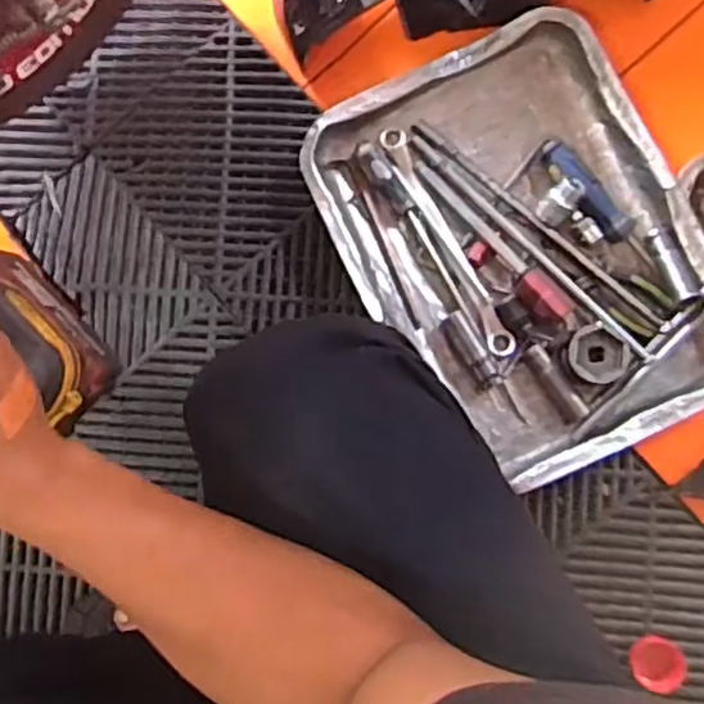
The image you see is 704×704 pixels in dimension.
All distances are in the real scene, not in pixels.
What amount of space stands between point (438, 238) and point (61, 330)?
407mm

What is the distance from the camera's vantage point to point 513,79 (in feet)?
2.58

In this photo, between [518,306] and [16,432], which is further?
[518,306]

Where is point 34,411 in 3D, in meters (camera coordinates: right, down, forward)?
(-0.153, 0.029, 0.375)

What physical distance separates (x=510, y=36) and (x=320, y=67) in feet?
0.60

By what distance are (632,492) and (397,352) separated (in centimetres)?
40.3

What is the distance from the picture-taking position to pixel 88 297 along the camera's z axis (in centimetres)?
78.7

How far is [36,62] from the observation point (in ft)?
2.33

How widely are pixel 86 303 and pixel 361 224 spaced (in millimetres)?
286

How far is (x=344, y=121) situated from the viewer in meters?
0.76

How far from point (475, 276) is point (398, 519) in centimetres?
38.9

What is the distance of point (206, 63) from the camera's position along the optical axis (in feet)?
2.63

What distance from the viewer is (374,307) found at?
741mm

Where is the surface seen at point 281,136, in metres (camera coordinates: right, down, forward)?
(-0.071, -0.216, 0.797)

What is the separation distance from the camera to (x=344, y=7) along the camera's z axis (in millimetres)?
750

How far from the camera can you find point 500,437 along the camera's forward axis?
0.76 meters

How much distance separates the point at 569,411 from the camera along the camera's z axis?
0.75m

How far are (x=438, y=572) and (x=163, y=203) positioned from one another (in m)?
0.52

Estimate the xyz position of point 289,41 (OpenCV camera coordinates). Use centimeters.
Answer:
(-6.2, -30.9, 79.4)

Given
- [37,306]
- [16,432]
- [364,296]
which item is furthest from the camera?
[364,296]

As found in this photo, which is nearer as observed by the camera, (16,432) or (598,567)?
(16,432)

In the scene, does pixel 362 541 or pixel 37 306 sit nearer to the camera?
pixel 362 541

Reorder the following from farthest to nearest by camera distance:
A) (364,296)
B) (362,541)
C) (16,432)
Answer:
(364,296)
(362,541)
(16,432)
